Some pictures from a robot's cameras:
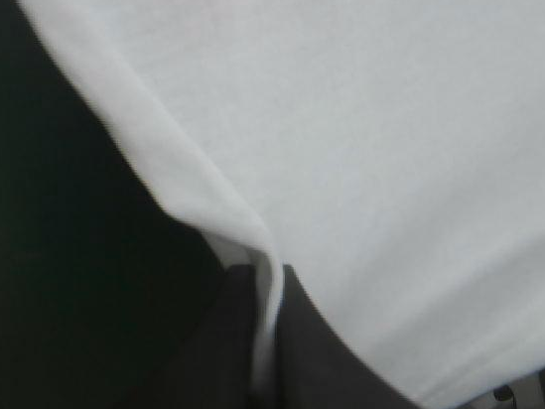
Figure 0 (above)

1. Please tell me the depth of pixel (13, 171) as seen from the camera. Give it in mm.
approx. 133 mm
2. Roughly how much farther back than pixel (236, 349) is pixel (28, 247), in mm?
approx. 58 mm
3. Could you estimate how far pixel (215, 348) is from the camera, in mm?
approx. 82 mm
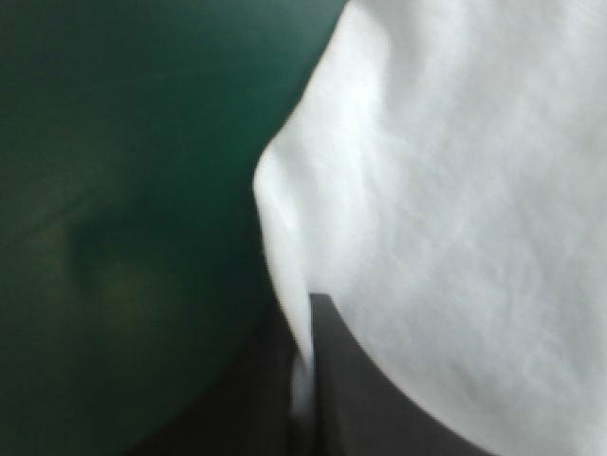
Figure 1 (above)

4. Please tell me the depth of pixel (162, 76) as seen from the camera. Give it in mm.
approx. 107 mm
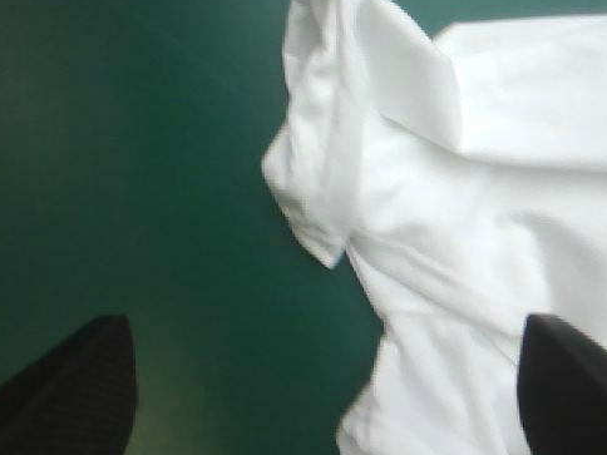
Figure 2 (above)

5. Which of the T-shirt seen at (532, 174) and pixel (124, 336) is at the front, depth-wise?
pixel (124, 336)
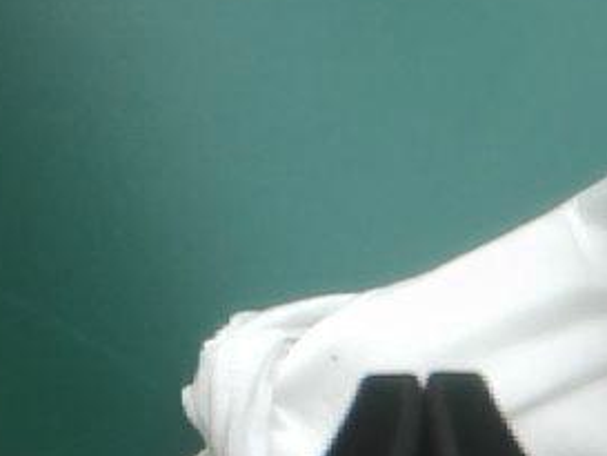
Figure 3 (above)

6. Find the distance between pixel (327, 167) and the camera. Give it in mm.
approx. 505 mm
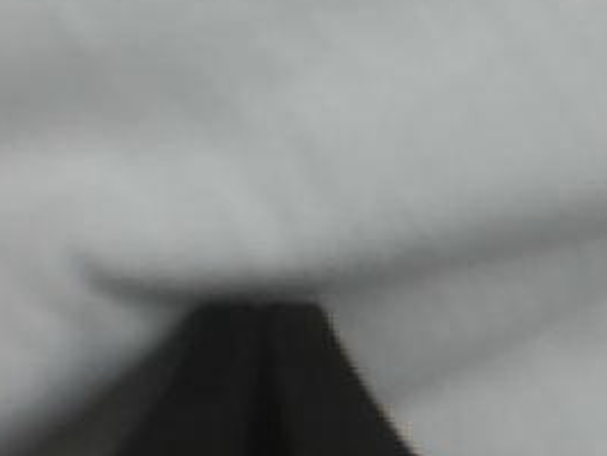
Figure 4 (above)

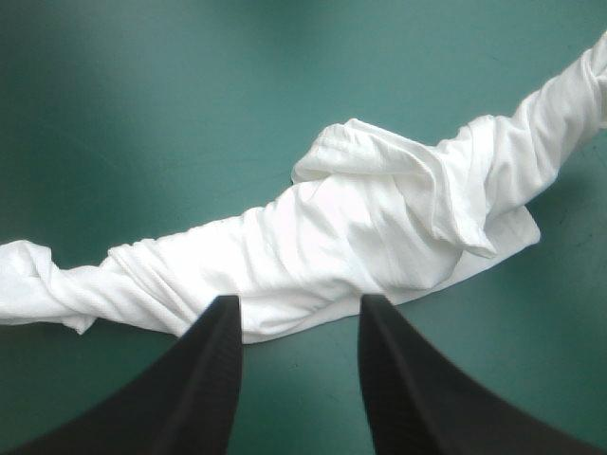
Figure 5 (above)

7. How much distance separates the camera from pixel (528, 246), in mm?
approx. 375 mm
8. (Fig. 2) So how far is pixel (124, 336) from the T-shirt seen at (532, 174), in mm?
approx. 257 mm
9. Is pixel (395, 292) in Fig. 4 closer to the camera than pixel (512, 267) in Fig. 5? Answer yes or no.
yes
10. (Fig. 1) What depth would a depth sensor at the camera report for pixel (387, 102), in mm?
approx. 114 mm
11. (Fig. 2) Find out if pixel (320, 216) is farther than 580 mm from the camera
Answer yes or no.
no
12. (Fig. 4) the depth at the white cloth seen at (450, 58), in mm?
approx. 112 mm
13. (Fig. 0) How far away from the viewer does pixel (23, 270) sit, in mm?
approx. 142 mm
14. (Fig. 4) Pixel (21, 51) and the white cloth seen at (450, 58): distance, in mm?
approx. 42 mm
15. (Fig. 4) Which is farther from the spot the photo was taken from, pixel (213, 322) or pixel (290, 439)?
pixel (213, 322)
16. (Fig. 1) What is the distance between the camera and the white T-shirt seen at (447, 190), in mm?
approx. 119 mm
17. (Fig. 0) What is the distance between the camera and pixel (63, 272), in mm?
approx. 145 mm
